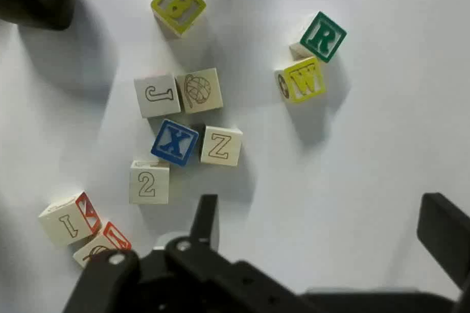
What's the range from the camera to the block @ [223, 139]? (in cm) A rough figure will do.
30 centimetres.
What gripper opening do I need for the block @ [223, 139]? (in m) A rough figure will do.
0.03 metres.
